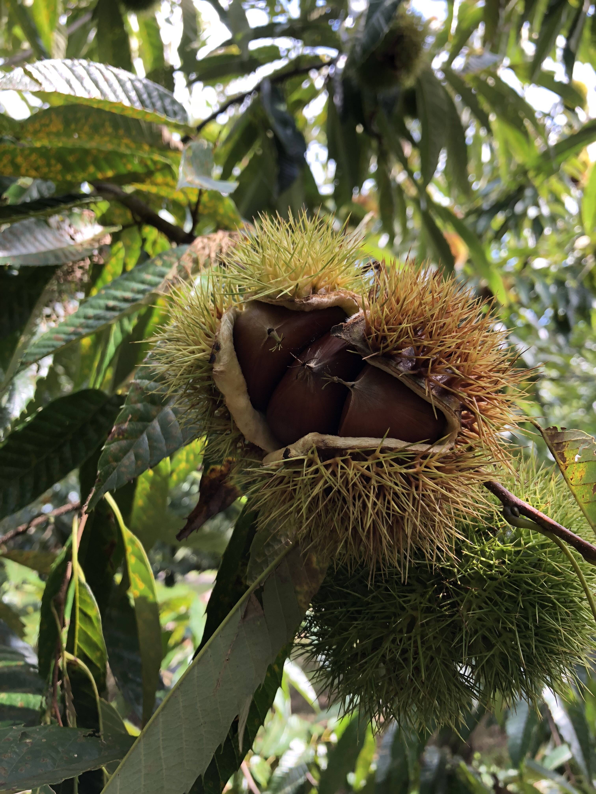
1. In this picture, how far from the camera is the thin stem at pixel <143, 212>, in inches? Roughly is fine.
About 11 in.
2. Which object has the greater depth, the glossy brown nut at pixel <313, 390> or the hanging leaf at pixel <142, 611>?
The hanging leaf is deeper.
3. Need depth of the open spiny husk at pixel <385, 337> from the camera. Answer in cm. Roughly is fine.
Roughly 17 cm.
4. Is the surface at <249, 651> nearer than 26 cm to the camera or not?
yes
